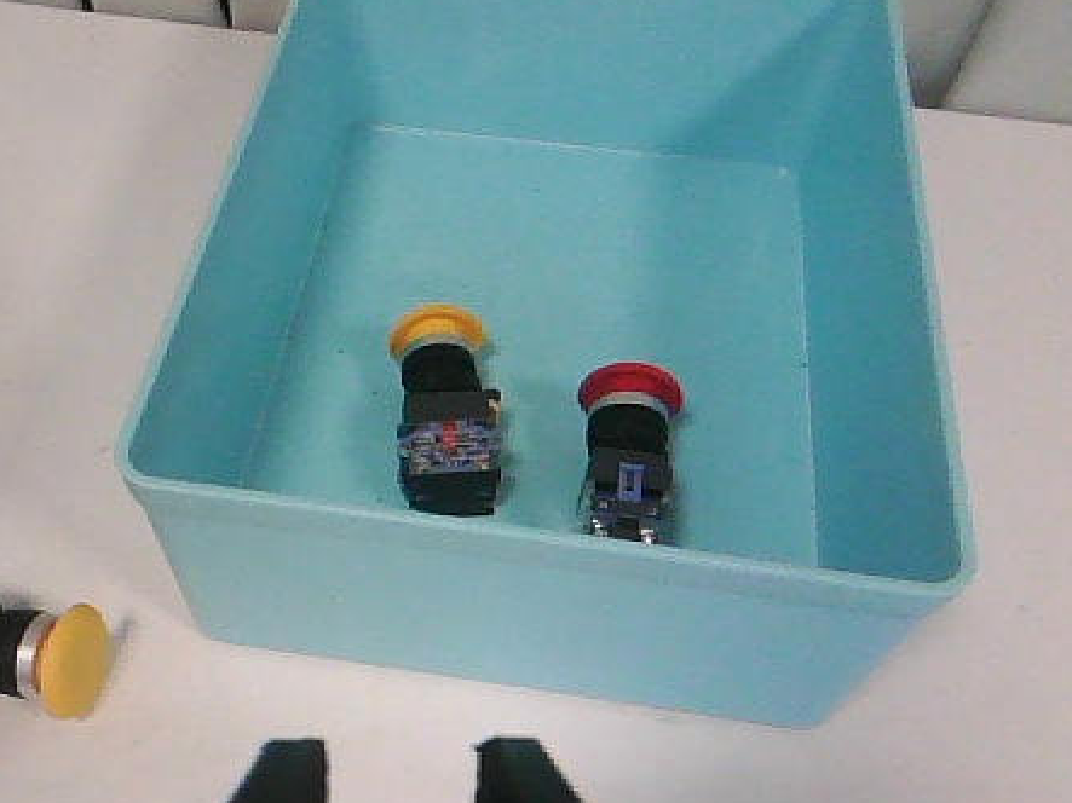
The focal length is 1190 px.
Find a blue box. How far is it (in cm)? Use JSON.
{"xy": [642, 172], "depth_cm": 55.7}
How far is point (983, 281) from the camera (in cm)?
52.4
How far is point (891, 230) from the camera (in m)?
0.420
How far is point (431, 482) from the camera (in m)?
0.427
